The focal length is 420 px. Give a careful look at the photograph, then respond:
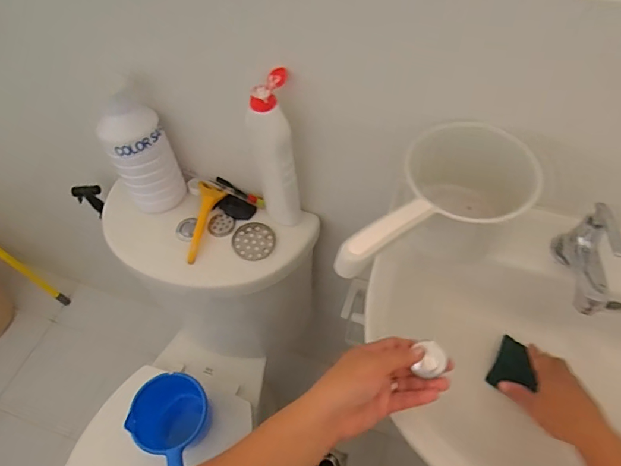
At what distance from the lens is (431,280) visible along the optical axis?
553mm

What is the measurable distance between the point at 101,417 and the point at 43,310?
809 mm

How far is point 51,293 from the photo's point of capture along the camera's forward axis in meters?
1.506

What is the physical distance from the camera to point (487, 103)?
0.673m

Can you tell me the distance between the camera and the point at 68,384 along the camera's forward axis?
1.431 meters

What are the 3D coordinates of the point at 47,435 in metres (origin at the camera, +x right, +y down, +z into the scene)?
(-0.838, 0.646, 1.341)

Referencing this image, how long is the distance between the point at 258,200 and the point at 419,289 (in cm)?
32.8

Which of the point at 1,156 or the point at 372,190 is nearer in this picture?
the point at 372,190

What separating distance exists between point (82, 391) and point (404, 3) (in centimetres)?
150.4

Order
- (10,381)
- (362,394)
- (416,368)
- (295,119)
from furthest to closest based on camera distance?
1. (10,381)
2. (295,119)
3. (416,368)
4. (362,394)

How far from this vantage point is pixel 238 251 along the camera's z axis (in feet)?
2.271

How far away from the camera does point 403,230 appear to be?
1.325ft

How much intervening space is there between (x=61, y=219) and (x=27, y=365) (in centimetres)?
50.8

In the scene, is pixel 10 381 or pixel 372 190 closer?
pixel 372 190

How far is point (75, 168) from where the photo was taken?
52.90 inches

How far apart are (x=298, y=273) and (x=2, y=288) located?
112.8cm

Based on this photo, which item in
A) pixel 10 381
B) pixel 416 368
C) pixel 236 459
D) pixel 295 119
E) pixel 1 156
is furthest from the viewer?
pixel 10 381

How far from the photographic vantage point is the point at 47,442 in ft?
4.371

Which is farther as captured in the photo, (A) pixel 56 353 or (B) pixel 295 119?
(A) pixel 56 353

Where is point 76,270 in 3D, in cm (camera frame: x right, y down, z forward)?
(-85.0, 13.7, 153.2)

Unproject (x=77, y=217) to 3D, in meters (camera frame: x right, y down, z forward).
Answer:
(-0.802, -0.055, 1.449)

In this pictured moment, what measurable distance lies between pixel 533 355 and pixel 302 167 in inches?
16.56

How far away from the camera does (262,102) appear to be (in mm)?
526
